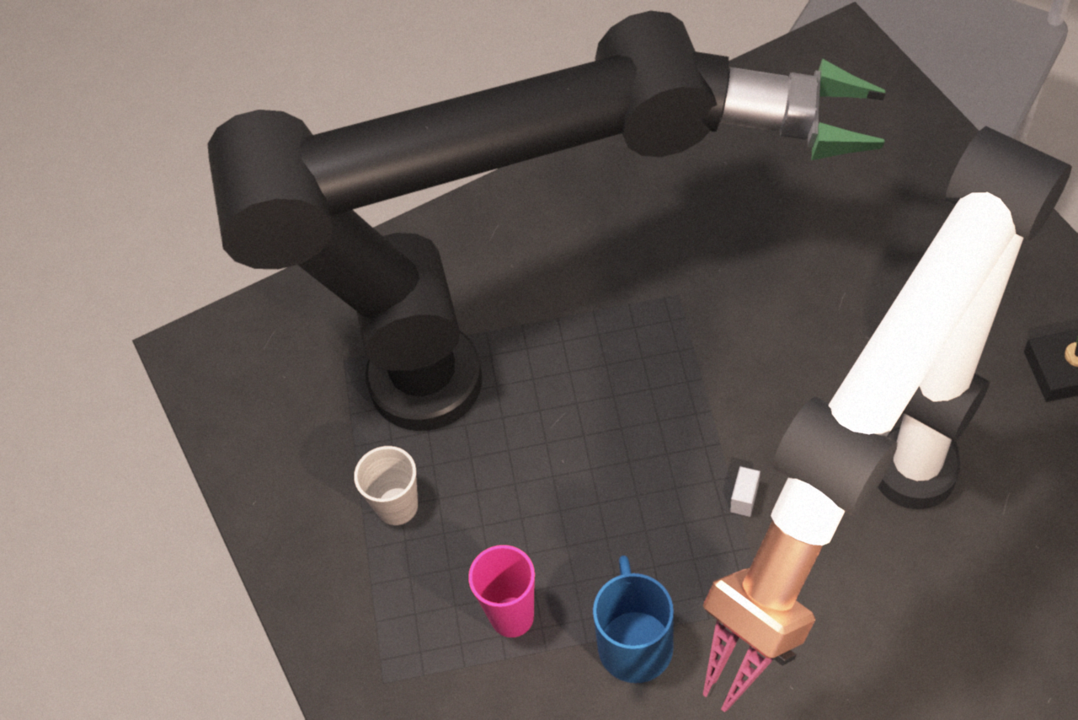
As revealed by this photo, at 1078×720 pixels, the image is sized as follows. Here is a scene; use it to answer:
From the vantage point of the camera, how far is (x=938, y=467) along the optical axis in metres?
1.543

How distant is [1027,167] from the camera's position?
115.5 cm

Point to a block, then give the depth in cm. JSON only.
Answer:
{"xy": [744, 491], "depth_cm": 156.6}

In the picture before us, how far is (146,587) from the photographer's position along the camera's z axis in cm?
260.8

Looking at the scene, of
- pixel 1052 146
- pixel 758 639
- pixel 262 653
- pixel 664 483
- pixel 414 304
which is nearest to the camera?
pixel 758 639

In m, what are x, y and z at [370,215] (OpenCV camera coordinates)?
(-0.353, -0.304, 3.019)

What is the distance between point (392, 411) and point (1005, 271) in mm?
720

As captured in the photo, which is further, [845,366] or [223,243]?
[845,366]

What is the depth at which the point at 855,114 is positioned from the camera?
188.1 cm

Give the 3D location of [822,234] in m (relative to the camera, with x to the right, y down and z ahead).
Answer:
(0.352, -0.155, 1.783)

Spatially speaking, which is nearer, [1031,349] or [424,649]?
[424,649]

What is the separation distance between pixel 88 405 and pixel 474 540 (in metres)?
1.474

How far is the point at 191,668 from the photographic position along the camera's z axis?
2.518 m

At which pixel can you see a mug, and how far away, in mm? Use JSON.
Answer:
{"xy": [634, 623], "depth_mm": 1530}

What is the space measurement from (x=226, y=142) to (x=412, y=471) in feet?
1.408

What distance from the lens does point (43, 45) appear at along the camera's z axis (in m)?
3.366

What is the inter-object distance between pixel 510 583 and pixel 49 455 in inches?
60.71

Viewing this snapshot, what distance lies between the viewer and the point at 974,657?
1.486 m

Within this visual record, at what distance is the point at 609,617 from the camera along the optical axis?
59.83 inches
